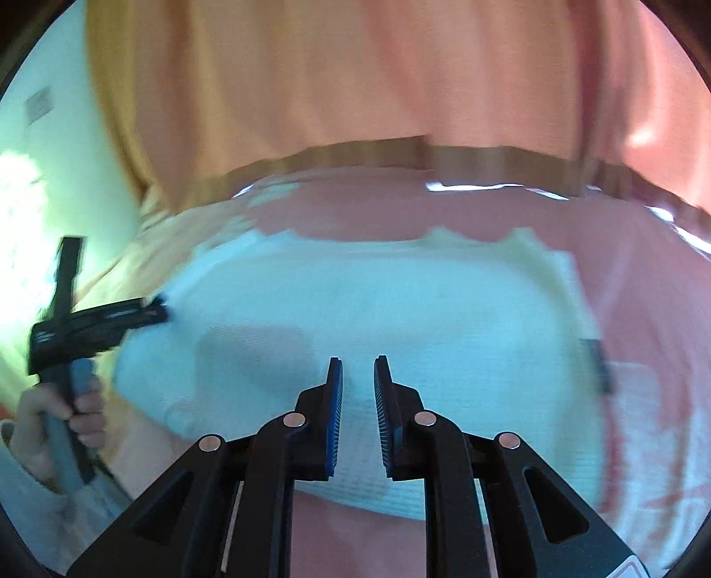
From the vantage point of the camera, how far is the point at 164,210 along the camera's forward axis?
557mm

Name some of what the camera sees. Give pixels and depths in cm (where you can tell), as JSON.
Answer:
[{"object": "sweater", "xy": [378, 303]}, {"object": "curtain", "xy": [356, 80], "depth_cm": 33.8}, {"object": "dark cuff", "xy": [600, 365]}]

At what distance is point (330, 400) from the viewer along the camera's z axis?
88 millimetres

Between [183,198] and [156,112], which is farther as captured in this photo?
[183,198]

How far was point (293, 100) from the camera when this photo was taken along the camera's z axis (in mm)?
380

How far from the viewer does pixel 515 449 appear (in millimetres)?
56

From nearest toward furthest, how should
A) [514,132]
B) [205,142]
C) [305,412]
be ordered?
[305,412] < [514,132] < [205,142]

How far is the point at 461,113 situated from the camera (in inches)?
11.75

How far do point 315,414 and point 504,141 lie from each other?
42.8 centimetres

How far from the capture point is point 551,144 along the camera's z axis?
266 millimetres

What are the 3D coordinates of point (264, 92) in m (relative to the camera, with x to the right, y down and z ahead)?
(-0.141, -0.350, 0.369)

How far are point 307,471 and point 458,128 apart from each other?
419 mm

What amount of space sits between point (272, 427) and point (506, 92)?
43.0cm

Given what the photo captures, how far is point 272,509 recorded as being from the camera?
4.2cm

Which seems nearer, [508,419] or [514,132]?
[508,419]

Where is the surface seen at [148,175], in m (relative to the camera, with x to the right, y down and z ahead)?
(-0.456, -0.275, 0.473)

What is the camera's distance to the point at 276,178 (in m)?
0.518

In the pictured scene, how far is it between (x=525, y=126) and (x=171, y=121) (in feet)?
2.113
